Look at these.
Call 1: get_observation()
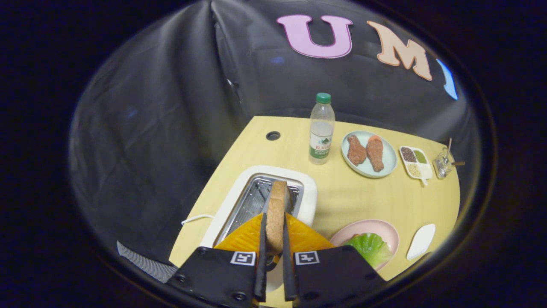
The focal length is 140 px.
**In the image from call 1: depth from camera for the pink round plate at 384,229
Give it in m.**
Somewhere near 0.225 m.

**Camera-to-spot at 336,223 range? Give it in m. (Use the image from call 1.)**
Roughly 0.293 m.

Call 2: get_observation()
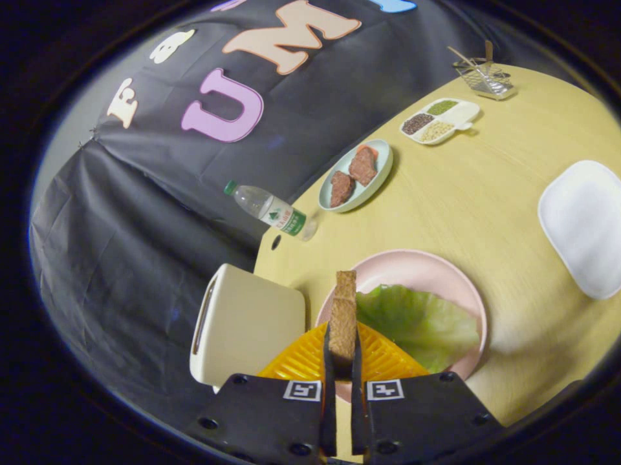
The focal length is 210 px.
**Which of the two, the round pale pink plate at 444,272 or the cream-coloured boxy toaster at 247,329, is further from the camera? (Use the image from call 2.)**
That would be the cream-coloured boxy toaster.

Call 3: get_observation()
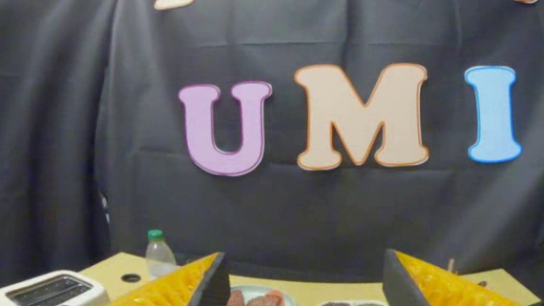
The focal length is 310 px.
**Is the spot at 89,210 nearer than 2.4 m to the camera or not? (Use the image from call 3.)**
Yes.

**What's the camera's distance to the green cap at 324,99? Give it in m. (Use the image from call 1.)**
That's 0.268 m.

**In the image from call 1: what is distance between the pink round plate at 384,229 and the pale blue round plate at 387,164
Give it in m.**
They're about 0.247 m apart.

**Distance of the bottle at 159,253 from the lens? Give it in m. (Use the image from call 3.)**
Depth: 0.596 m.

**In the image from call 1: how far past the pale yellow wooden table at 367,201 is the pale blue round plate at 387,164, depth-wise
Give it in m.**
by 0.050 m

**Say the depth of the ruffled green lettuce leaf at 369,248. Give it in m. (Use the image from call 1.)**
It's about 0.200 m away.

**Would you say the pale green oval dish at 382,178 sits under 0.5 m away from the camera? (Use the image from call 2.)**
Yes.

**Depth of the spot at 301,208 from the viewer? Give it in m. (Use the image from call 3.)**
About 0.926 m from the camera.

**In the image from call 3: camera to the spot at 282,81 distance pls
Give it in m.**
I'd estimate 0.917 m.

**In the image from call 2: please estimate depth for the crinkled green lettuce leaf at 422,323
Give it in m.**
Roughly 0.159 m from the viewpoint.

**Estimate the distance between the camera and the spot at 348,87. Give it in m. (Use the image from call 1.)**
Its depth is about 0.514 m.

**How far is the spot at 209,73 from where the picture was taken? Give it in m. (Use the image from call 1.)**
It's 0.484 m away.

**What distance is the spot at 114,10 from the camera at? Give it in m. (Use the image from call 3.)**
Roughly 1.073 m.

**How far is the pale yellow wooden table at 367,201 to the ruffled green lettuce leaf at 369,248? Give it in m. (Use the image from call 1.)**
Close to 0.157 m.

